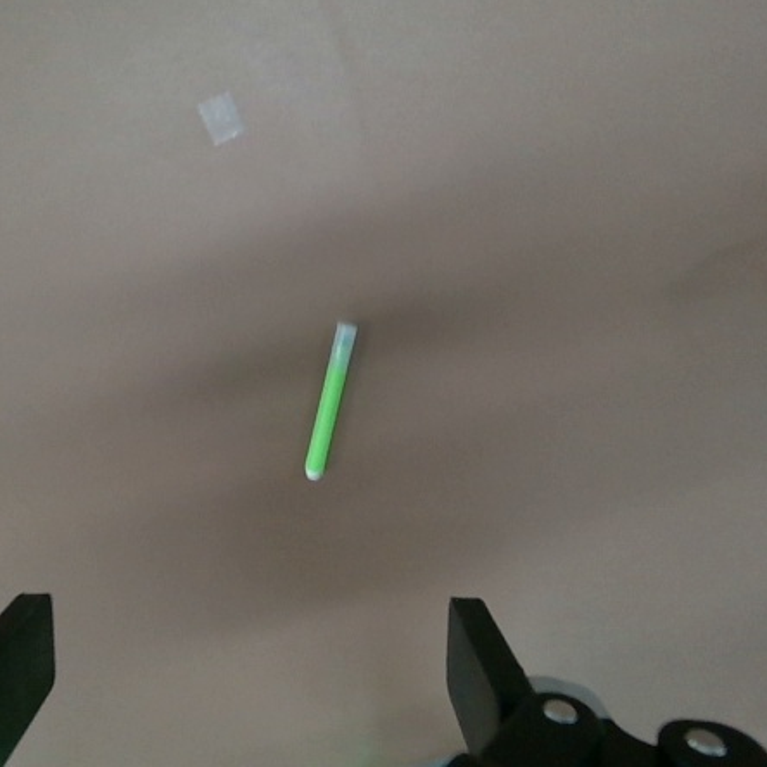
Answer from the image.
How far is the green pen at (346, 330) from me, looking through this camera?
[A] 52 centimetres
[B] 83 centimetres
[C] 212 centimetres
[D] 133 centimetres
A
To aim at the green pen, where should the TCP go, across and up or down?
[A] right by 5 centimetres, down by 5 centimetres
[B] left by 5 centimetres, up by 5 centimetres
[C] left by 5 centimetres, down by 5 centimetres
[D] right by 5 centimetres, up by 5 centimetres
D
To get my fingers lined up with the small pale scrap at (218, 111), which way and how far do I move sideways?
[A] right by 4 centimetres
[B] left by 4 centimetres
B
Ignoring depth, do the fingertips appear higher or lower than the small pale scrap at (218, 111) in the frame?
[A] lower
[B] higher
A
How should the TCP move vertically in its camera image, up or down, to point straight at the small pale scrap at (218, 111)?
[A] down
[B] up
B
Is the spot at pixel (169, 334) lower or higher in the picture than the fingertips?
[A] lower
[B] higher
B
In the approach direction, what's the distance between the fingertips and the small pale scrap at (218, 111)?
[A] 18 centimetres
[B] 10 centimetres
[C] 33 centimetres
C
